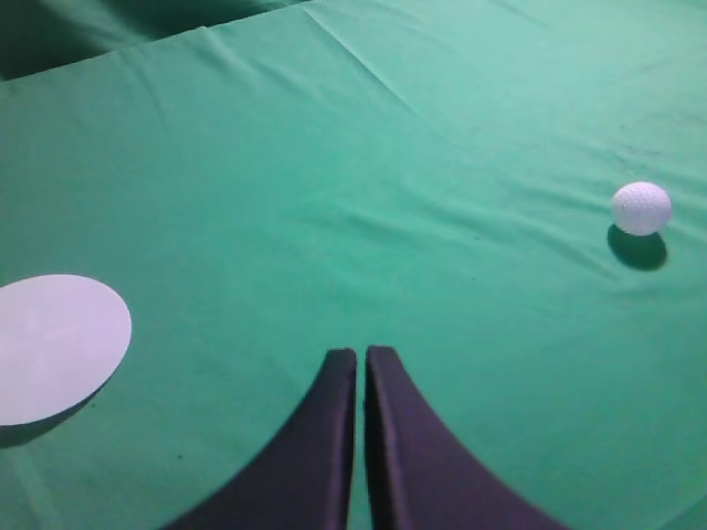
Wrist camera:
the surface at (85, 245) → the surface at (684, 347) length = 43.7 centimeters
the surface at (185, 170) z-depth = 49.6 centimeters
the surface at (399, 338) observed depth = 36.2 centimeters
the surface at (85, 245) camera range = 43.7 centimeters
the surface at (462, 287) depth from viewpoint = 38.9 centimeters
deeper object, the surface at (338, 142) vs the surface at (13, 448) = The surface at (338, 142)
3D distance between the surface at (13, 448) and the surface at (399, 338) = 24.2 centimeters
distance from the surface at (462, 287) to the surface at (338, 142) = 20.1 centimeters
